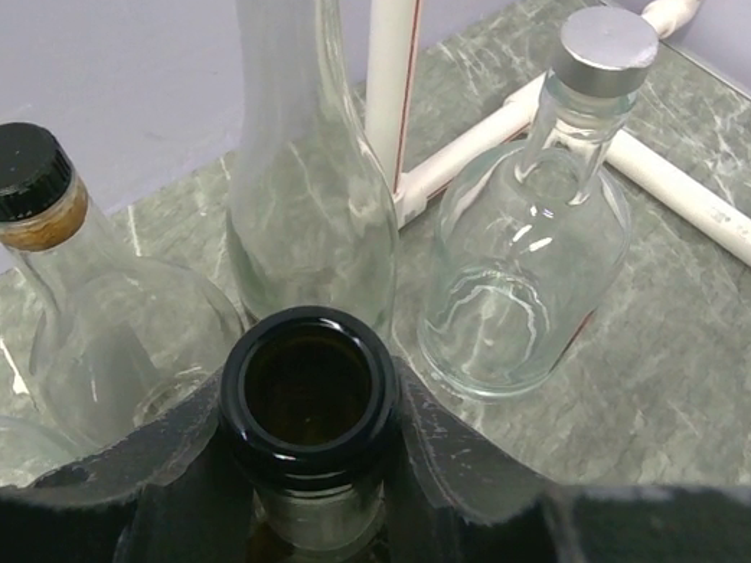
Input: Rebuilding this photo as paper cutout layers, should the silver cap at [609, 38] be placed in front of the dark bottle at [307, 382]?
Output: No.
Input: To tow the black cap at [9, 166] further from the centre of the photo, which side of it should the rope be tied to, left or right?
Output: Left.
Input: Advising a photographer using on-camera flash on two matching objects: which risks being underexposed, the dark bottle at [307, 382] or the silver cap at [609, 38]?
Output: The silver cap.
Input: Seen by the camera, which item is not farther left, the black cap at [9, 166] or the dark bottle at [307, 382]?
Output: The dark bottle.
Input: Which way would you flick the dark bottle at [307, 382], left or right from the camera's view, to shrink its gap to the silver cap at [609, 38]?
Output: Right.
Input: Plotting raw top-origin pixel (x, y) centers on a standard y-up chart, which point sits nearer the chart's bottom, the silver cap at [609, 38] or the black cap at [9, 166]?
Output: The silver cap.
